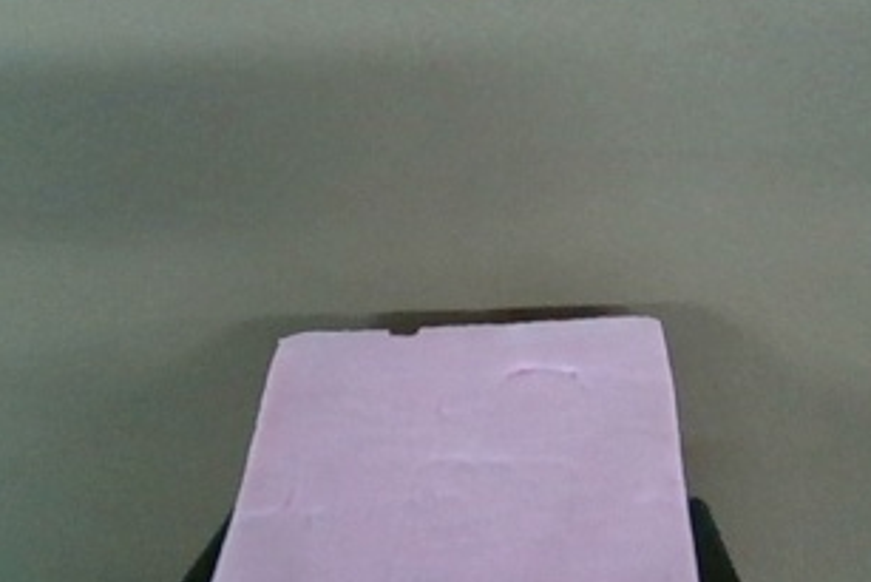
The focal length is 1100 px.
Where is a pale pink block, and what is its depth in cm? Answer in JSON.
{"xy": [455, 486], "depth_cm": 13.3}
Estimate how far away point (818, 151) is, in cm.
17.5
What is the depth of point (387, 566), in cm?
12.2
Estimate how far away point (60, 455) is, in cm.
19.9
